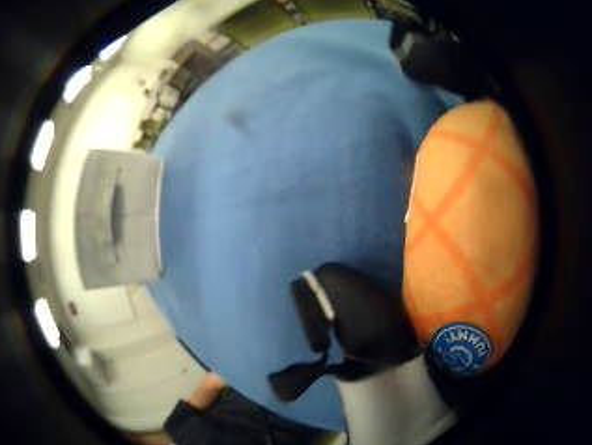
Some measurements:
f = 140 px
- sensor-to-point [180, 141] distance (cm): 14
- point [161, 272] distance from lens (cm): 18
- point [159, 257] camera distance (cm): 18
- point [169, 152] distance from viewpoint (cm): 16
- camera range to point [159, 184] (cm): 18
- point [169, 169] depth (from camera) (cm): 16
